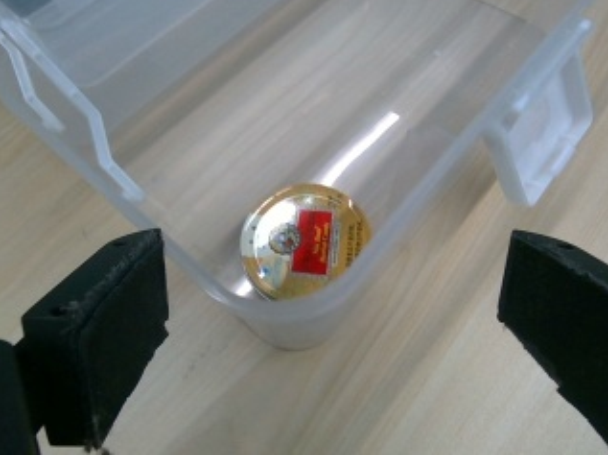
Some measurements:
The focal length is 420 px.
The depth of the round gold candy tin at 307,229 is 22 centimetres.
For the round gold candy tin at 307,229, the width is 7 centimetres.
